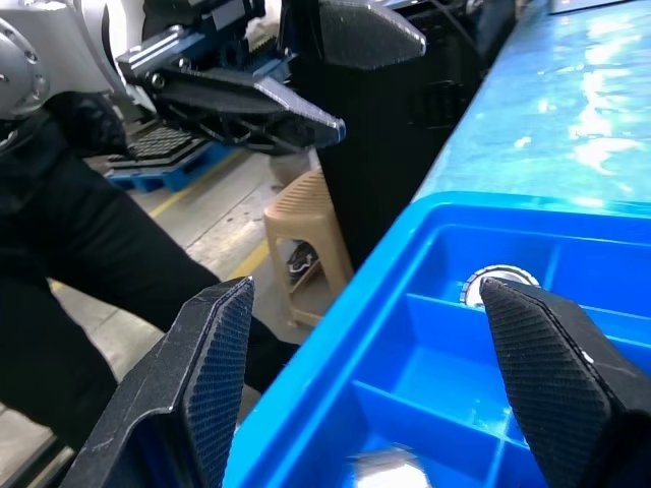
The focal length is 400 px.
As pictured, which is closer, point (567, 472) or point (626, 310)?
point (567, 472)

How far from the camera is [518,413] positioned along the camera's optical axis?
0.286ft

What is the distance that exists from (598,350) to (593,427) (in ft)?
0.044

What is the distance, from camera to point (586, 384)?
65 mm

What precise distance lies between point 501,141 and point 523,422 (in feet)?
1.070

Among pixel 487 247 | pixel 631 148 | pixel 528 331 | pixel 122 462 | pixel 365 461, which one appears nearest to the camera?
pixel 122 462

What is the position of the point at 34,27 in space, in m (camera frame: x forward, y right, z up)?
(0.185, -0.135, 0.106)

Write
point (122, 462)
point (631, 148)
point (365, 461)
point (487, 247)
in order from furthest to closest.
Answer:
point (631, 148)
point (487, 247)
point (365, 461)
point (122, 462)

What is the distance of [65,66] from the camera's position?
19.5 centimetres

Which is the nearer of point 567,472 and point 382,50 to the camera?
point 567,472

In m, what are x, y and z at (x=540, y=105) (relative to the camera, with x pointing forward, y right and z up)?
(0.402, 0.225, 0.149)

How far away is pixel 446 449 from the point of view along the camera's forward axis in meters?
0.139

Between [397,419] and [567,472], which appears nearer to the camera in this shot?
[567,472]

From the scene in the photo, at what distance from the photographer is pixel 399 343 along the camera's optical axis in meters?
0.178

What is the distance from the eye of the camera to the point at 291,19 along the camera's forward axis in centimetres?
18.0

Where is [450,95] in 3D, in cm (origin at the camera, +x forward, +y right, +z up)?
(61.9, 20.3, 24.4)

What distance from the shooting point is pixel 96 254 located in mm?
667

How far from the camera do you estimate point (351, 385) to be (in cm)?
15.3

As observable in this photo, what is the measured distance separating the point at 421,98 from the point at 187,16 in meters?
0.561

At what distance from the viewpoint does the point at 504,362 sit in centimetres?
9.5

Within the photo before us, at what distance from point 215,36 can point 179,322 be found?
132 mm

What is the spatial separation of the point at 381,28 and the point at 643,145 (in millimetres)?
254

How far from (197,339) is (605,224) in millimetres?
166
